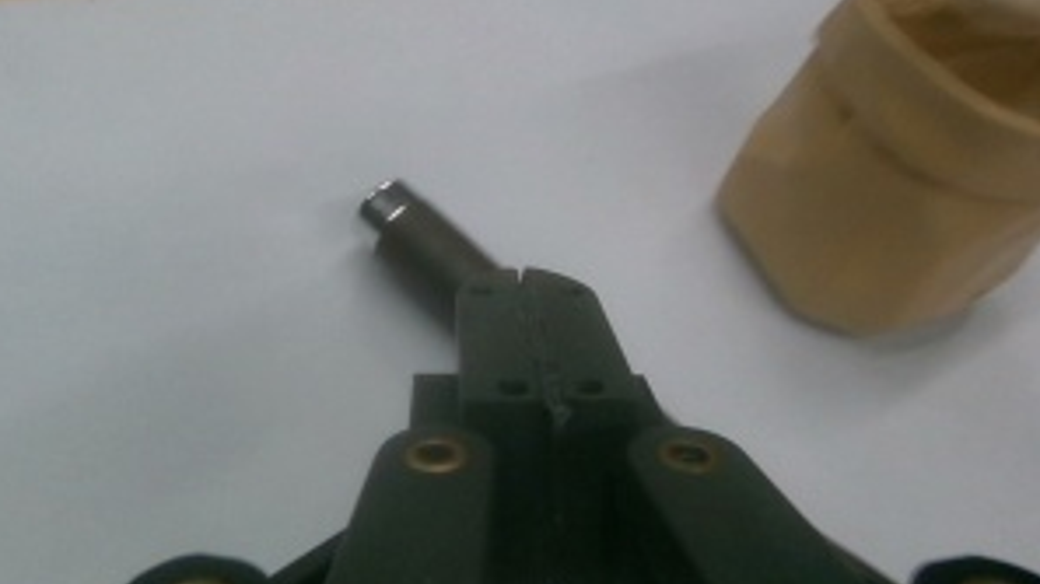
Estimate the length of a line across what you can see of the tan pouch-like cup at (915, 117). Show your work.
Real size ~ 7.3 cm
Edges: (824, 25), (1039, 241)
Apparent size = sqrt((1039 - 824)**2 + (241 - 25)**2) = 305 px
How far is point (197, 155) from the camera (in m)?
0.207
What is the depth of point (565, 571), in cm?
8.0
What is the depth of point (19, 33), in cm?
22.2
